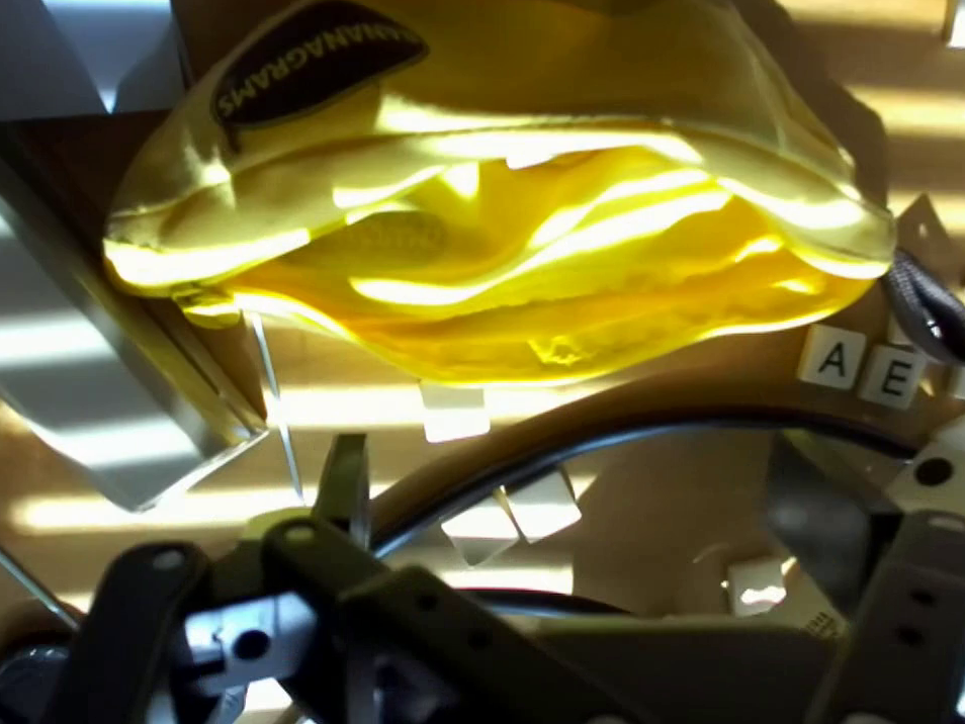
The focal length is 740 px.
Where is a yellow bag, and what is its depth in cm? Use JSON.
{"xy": [520, 185], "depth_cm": 20.0}
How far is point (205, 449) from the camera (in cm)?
17.2
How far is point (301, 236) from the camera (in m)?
0.163
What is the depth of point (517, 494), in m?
0.225
